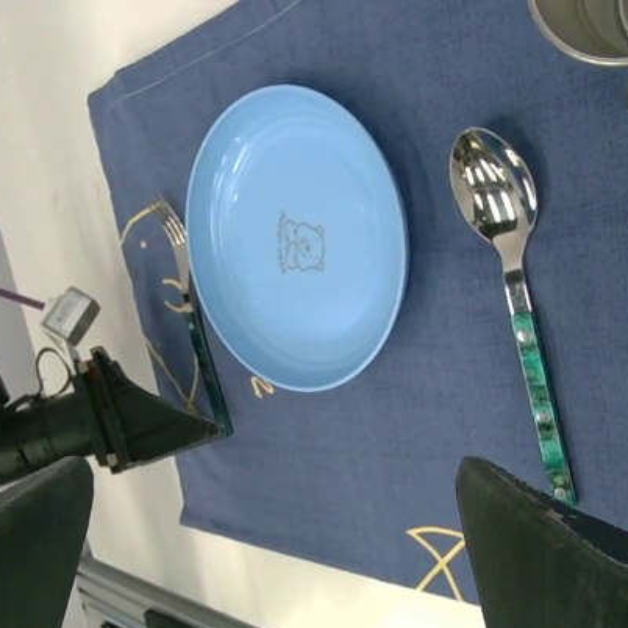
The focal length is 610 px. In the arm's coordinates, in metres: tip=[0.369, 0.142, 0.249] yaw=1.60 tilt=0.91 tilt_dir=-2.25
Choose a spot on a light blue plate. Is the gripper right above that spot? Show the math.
Light blue plate: pixel (294, 211)
Where the gripper would land: (594, 317)
Offset right in the image ≈ -0.203 m
Offset up in the image ≈ 0.040 m
Image right, in the arm's axes = (cos(yaw), sin(yaw)) = (cos(1.60), sin(1.60)) = (-0.029, 1.000)
Image up, in the arm's axes = (-sin(yaw), cos(yaw)) = (-1.000, -0.029)
Move = offset right × image right + offset up × image up = -0.203 × (-0.029, 1.000) + 0.040 × (-1.000, -0.029) = (-0.034, -0.204) m
Goal = tip + move = (0.369, 0.142) + (-0.034, -0.204) = (0.335, -0.062) m
Length of the move = √((-0.034)² + (-0.204)²) = 0.207 m
Lined up (within 0.02 m)? 0.207 ≥ 0.02, so no
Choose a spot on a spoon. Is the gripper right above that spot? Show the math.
Spoon: pixel (488, 175)
Where the gripper would land: (594, 317)
Offset right in the image ≈ -0.054 m
Offset up in the image ≈ 0.067 m
Image right, in the arm's axes = (cos(yaw), sin(yaw)) = (cos(1.60), sin(1.60)) = (-0.029, 1.000)
Image up, in the arm's axes = (-sin(yaw), cos(yaw)) = (-1.000, -0.029)
Move = offset right × image right + offset up × image up = -0.054 × (-0.029, 1.000) + 0.067 × (-1.000, -0.029) = (-0.065, -0.056) m
Goal = tip + move = (0.369, 0.142) + (-0.065, -0.056) = (0.304, 0.086) m
Length of the move = √((-0.065)² + (-0.056)²) = 0.086 m
Lined up (within 0.02 m)? 0.086 ≥ 0.02, so no
